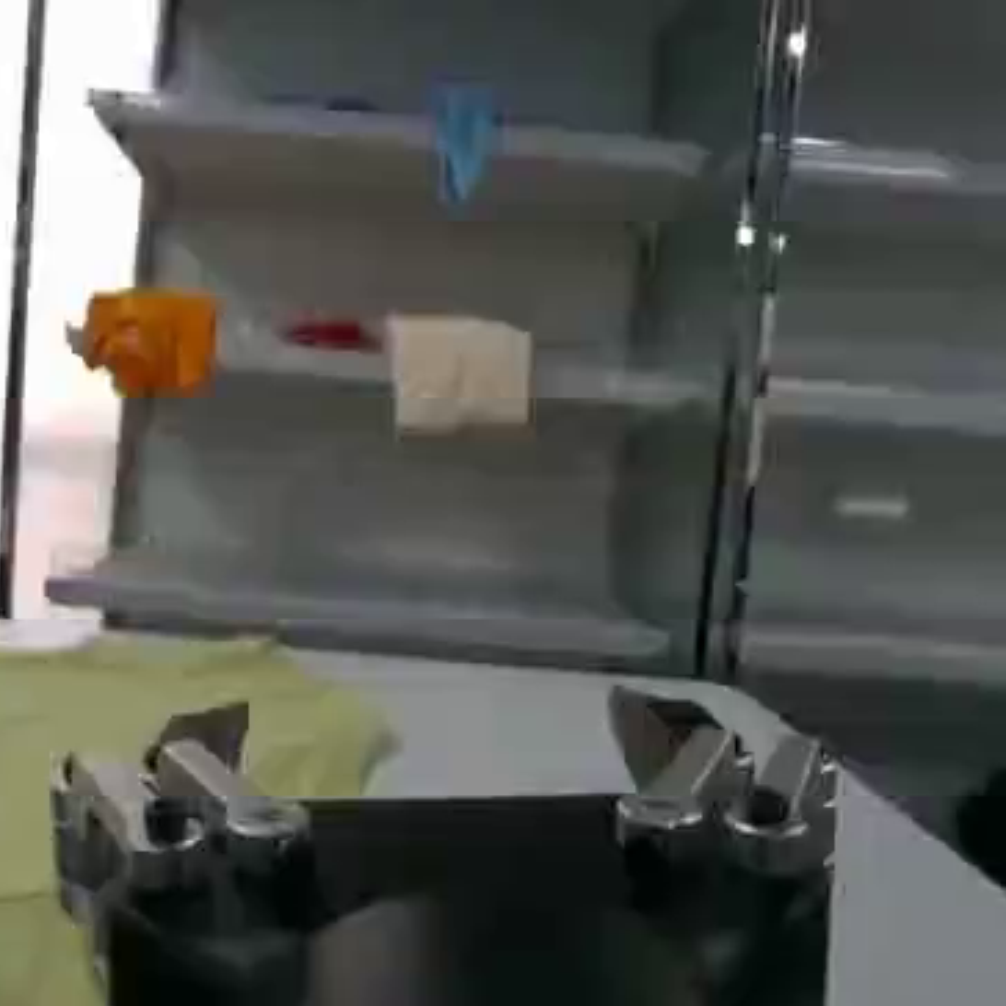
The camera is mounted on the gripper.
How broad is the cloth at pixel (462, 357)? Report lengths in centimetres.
19.1 cm
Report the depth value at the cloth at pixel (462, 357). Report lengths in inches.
50.9 in
